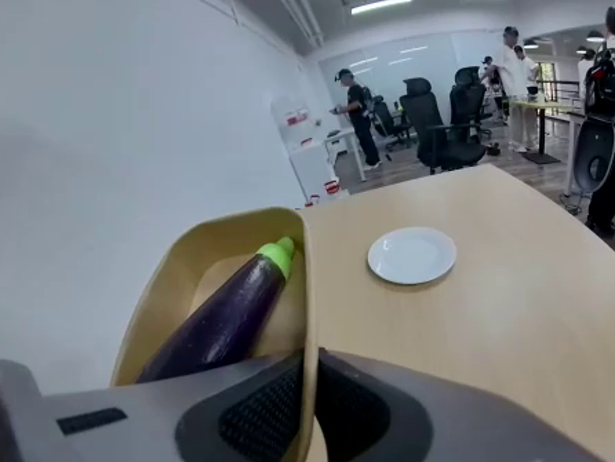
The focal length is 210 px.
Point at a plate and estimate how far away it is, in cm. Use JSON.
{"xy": [410, 255], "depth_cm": 33.5}
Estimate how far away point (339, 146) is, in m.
4.586
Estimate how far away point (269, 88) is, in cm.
156.6
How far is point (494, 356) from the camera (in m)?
0.163
